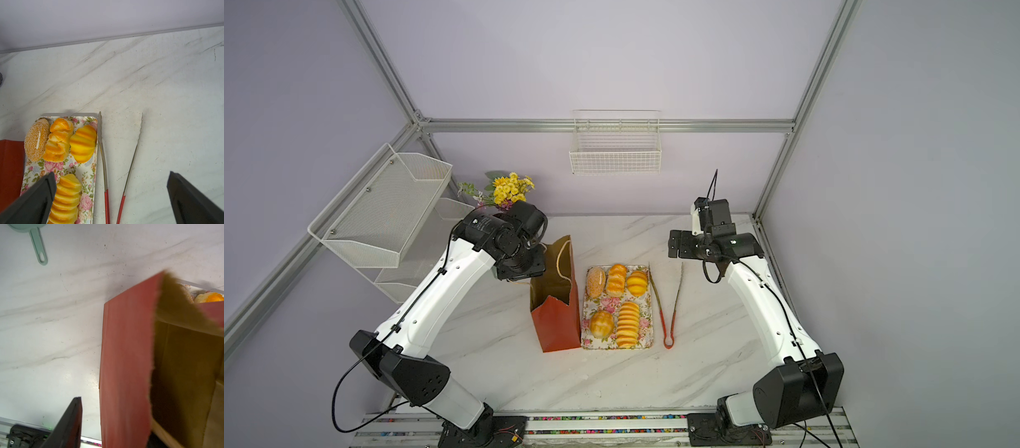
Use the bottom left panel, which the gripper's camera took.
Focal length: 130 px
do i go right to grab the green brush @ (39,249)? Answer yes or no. no
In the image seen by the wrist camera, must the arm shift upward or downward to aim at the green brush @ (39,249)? up
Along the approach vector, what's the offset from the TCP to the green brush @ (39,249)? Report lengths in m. 0.303 m
